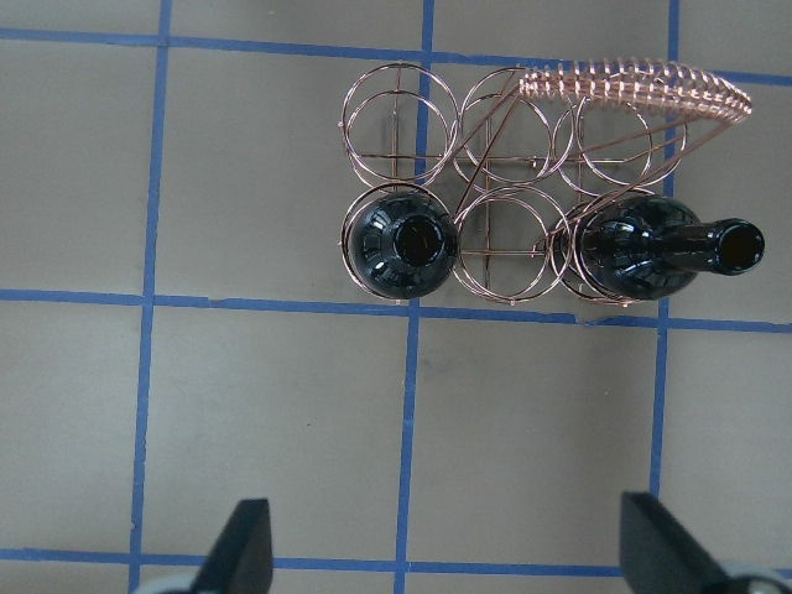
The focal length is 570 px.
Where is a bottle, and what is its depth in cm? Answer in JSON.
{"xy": [402, 238], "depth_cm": 27.8}
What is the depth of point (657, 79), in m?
0.212
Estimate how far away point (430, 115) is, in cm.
53.2
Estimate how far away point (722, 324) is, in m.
0.545
